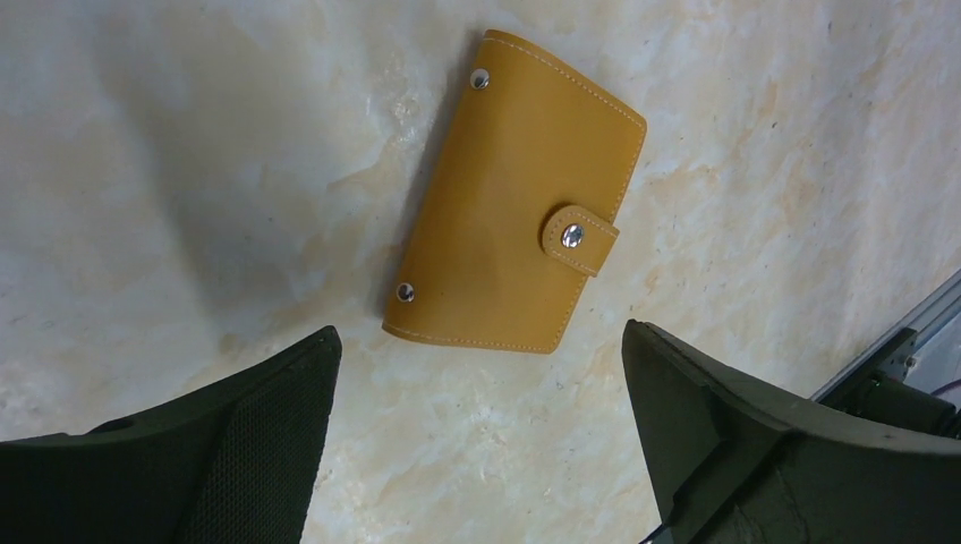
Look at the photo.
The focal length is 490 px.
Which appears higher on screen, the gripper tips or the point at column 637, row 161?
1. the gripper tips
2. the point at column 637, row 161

2.

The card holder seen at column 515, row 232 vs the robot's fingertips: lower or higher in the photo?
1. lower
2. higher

2.

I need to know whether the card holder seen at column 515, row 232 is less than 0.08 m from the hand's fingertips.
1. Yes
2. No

1.

